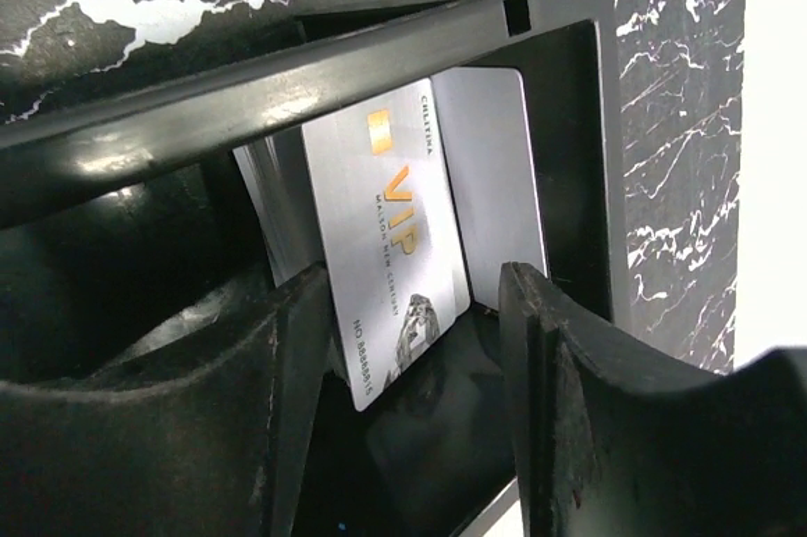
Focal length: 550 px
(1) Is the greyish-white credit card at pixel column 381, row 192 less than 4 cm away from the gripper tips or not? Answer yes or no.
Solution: yes
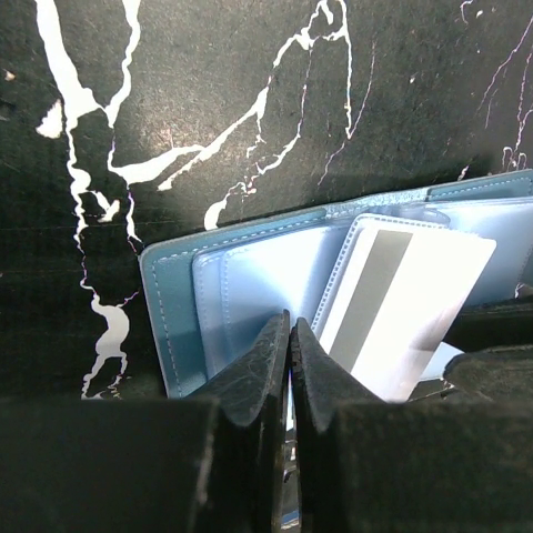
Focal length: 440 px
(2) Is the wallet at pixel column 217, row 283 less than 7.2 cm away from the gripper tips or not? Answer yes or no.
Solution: yes
